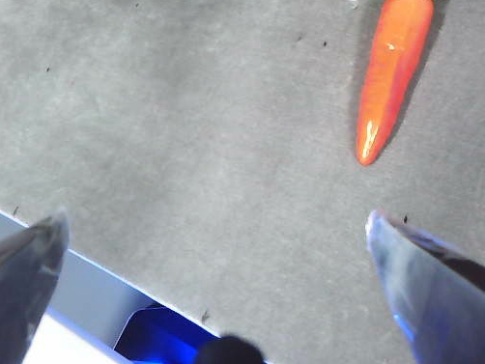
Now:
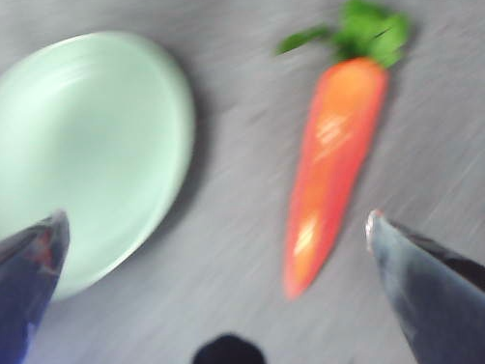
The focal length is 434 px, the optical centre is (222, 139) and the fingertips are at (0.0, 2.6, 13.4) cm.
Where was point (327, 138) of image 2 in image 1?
[388, 48]
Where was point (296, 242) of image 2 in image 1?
[363, 128]
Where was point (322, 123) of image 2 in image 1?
[384, 37]
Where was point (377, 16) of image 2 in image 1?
out of view
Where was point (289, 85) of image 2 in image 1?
[350, 20]
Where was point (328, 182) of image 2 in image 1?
[389, 82]
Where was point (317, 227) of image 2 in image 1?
[381, 116]
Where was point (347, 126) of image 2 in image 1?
[405, 40]
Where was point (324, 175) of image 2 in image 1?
[386, 75]
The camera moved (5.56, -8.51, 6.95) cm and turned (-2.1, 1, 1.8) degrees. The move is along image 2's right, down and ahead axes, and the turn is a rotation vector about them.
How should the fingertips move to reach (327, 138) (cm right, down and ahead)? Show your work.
In image 1: (388, 48)
Lens distortion: small
With the camera's turn undone = (388, 48) rotated by (2.1, -1, -1.8) degrees = (378, 27)
Shift in y = 27 − 138 = -111 px
Pixels from centre = 27 − 139 = -112 px
Depth = (focal length × move down − pixels from centre × move ahead) / shift = (434 × (-8.51) − (-112) × 6.95) / (-111) = (-3693.34 − (-778.4)) / (-111) = -2914.94 / (-111) = 26.3 cm
Right of the camera = (x − centre x) × depth / focal length = (327 − 222) × 26.3 / 434 = 6.4 cm
Down from the camera = (y − centre y) × depth / focal length = (138 − 139) × 26.3 / 434 = -0.1 cm
From the fingertips = (right, down, depth) − fingertips = (6.4, -0.1, 26.3) − (0.0, 2.6, 13.4) = (6.4, -2.7, 12.9) cm
Between the fingers? no
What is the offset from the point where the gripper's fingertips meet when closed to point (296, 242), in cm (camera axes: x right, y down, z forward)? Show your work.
In image 1: (363, 128)
Lens distortion: small
With the camera's turn undone = (363, 128) rotated by (2.1, -1, -1.8) degrees = (354, 108)
Shift in y = 108 − 242 = -134 px
Pixels from centre = 108 − 139 = -31 px
Depth = (focal length × move down − pixels from centre × move ahead) / shift = (434 × (-8.51) − (-31) × 6.95) / (-134) = (-3693.34 − (-215.45)) / (-134) = -3477.89 / (-134) = 26.0 cm
Right of the camera = (x − centre x) × depth / focal length = (296 − 222) × 26.0 / 434 = 4.4 cm
Down from the camera = (y − centre y) × depth / focal length = (242 − 139) × 26.0 / 434 = 6.2 cm
From the fingertips = (right, down, depth) − fingertips = (4.4, 6.2, 26.0) − (0.0, 2.6, 13.4) = (4.4, 3.6, 12.6) cm
Between the fingers? no
